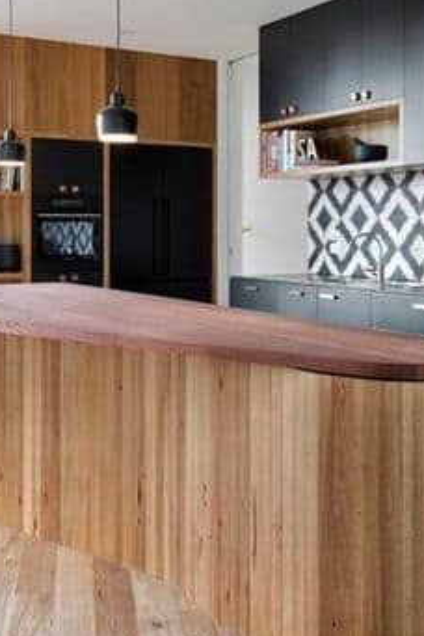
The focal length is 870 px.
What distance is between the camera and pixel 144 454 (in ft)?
9.57

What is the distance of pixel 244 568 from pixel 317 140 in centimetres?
377

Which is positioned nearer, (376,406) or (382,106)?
(376,406)

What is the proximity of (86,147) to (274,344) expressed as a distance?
176 inches

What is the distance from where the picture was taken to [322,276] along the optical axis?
575cm

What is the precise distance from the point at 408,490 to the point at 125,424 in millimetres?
1186

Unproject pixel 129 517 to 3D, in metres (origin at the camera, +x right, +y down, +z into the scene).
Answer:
(-0.28, 0.67, 3.02)

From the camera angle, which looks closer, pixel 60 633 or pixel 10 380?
pixel 60 633

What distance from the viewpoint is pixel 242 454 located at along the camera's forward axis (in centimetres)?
247

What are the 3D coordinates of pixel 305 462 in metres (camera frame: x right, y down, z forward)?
(0.23, 0.35, 2.21)

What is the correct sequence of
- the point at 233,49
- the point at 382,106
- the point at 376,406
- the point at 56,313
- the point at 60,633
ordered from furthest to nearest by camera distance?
the point at 233,49, the point at 382,106, the point at 56,313, the point at 60,633, the point at 376,406

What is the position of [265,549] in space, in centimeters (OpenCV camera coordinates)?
(14, 62, 241)

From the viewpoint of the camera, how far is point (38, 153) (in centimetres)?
621

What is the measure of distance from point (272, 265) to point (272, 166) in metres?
1.01

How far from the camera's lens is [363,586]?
211cm

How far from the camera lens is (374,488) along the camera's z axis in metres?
2.07

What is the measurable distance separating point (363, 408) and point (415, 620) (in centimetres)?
51

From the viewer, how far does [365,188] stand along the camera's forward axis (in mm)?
5510

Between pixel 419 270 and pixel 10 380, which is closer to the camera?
pixel 10 380

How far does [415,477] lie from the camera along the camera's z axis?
80.8 inches

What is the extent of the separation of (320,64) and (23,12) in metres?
1.94

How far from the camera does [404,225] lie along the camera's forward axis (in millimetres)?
5185

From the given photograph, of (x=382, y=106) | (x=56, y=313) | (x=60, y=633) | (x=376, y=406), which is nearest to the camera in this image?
(x=376, y=406)
